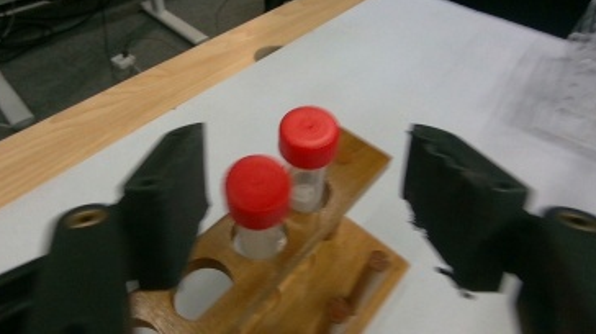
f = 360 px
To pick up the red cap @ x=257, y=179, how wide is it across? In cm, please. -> 1.9cm
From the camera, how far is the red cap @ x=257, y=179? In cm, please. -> 10.4cm
